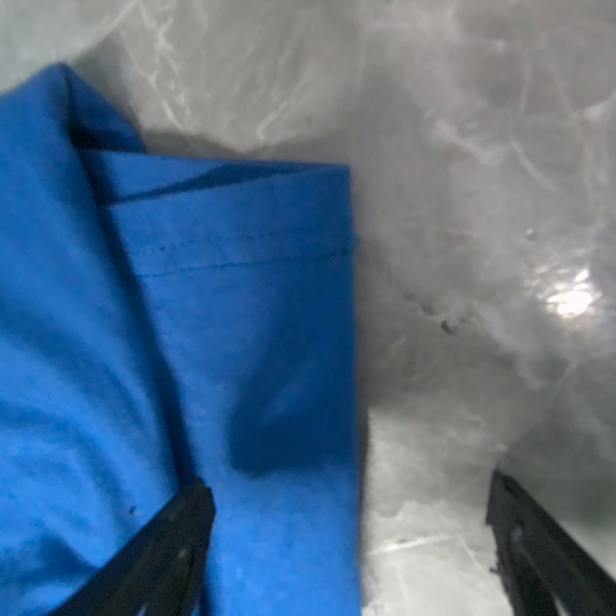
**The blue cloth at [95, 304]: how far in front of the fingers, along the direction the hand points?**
approx. 2.2 centimeters

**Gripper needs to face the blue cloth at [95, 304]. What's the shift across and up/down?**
left 6.6 centimeters, up 4.4 centimeters

